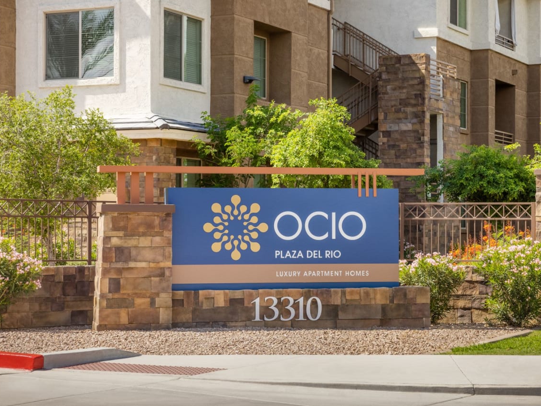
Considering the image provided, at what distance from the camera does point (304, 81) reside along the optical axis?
2472cm

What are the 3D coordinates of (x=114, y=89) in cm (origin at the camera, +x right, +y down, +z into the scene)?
(-374, -274, 2053)

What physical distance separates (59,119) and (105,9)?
458 centimetres

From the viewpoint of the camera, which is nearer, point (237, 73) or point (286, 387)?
point (286, 387)

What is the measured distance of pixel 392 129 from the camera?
2603 cm

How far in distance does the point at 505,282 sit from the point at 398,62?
43.6 feet

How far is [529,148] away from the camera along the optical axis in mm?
35983

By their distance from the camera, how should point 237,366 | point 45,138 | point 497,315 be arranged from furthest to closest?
point 45,138
point 497,315
point 237,366

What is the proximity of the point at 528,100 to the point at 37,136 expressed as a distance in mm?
24858

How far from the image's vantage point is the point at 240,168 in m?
13.4

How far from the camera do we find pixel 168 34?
68.7ft

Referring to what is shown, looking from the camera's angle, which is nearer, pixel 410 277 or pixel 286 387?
pixel 286 387

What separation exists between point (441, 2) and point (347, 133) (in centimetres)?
1156

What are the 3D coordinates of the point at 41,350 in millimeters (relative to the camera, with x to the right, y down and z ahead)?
(-3020, 1952, 11275)

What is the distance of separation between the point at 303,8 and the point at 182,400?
18.1 metres

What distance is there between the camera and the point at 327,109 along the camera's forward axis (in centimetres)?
2013

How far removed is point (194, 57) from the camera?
21774mm

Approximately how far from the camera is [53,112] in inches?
731

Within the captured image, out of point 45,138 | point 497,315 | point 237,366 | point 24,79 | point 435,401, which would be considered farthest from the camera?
point 24,79

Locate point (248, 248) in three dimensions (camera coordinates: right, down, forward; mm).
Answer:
(-351, 720, 13661)

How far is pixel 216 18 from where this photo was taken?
2217cm

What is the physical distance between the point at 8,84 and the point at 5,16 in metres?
1.68

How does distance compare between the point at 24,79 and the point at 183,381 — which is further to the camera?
the point at 24,79
